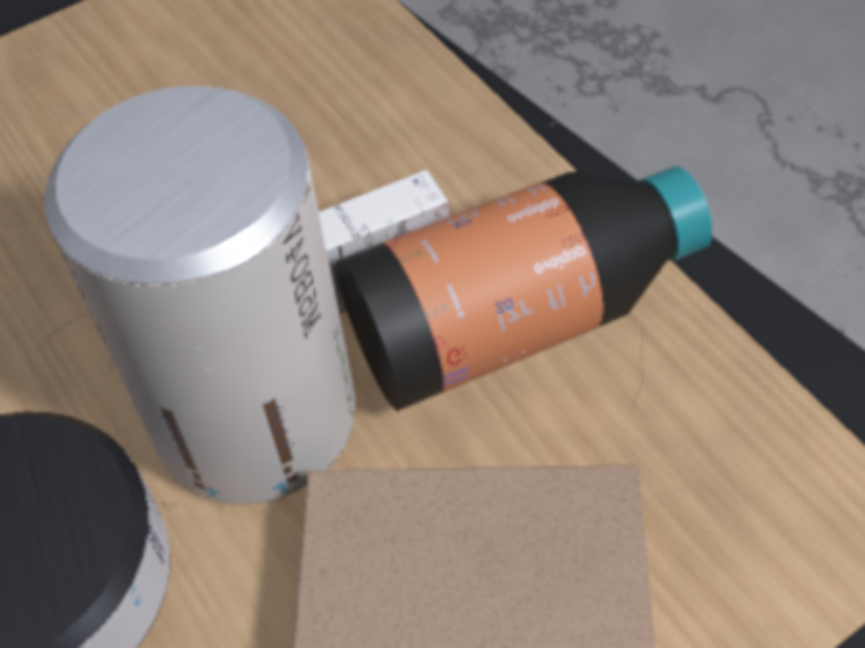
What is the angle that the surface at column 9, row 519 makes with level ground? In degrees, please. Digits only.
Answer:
0
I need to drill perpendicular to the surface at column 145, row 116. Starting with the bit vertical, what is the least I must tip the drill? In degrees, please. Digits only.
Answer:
0
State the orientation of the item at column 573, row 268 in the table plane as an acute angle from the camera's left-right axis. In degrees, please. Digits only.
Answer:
24
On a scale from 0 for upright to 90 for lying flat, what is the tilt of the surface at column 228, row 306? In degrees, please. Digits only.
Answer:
0
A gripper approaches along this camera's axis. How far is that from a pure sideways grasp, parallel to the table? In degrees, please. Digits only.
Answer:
55
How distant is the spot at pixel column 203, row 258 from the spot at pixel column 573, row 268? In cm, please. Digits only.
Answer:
13.1
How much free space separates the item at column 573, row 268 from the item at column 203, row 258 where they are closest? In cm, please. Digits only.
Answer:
0.8
